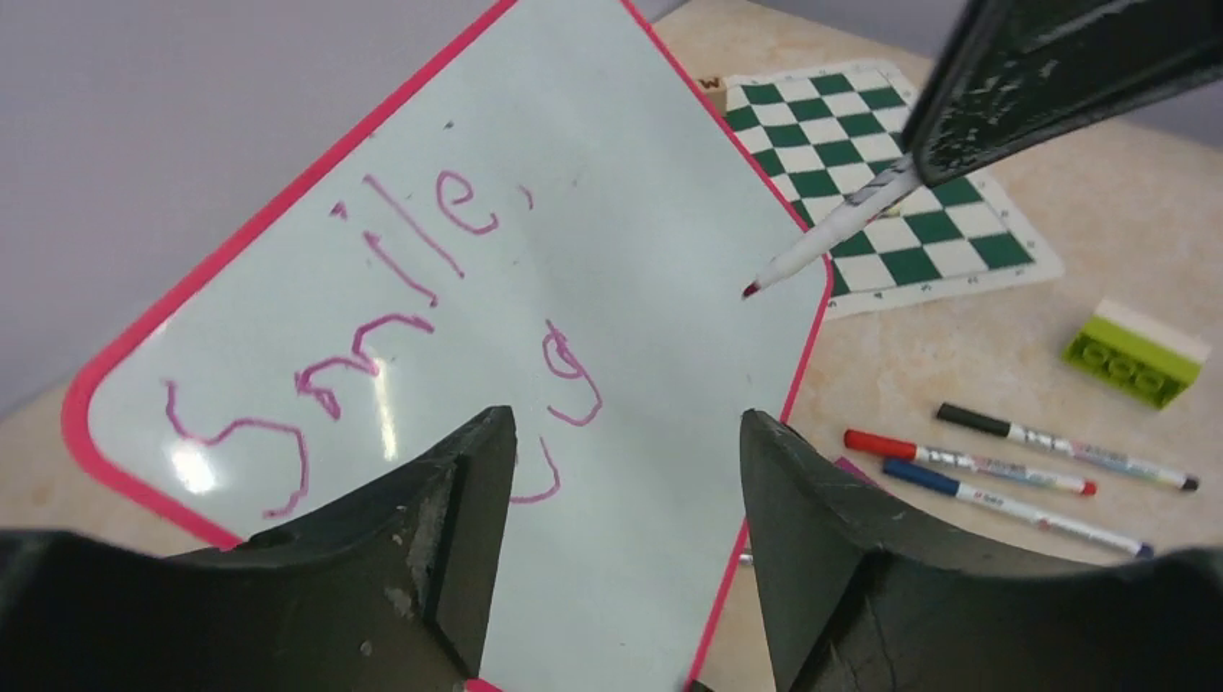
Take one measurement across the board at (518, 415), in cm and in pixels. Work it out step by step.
Actual span ~ 28.3 cm
Edges: (301, 174), (712, 631)
Span in the image = sqrt((712 - 301)**2 + (631 - 174)**2) = 615 px
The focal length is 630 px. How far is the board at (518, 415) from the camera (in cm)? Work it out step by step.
Distance from the camera = focal length * actual span / span in the image = 630 * 28.3 / 615 = 29.0 cm
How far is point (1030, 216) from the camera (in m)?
0.509
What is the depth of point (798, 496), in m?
0.098
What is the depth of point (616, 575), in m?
0.289
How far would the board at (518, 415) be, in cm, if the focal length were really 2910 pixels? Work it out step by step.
Distance from the camera = focal length * actual span / span in the image = 2910 * 28.3 / 615 = 133.9 cm
